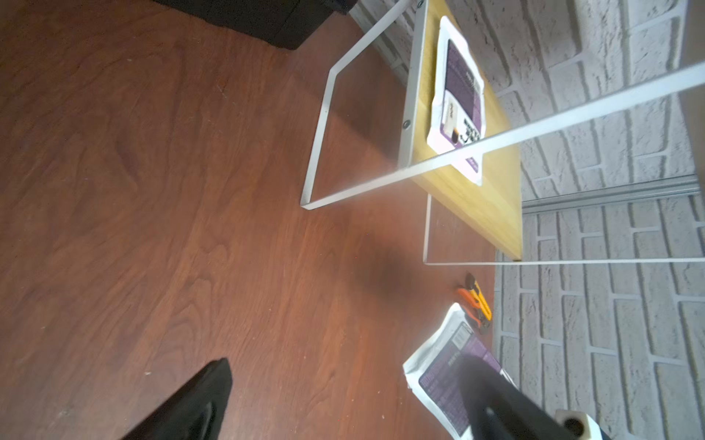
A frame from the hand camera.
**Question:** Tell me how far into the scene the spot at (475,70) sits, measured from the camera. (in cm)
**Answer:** Looks like 26.7 cm.

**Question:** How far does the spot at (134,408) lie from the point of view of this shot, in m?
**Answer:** It's roughly 0.192 m from the lens.

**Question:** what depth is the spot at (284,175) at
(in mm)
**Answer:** 297 mm from the camera.

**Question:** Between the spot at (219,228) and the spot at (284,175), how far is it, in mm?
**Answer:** I get 94 mm.

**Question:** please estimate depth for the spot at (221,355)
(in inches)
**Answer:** Around 9.3 in.

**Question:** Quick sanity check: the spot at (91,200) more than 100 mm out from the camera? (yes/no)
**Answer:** Yes

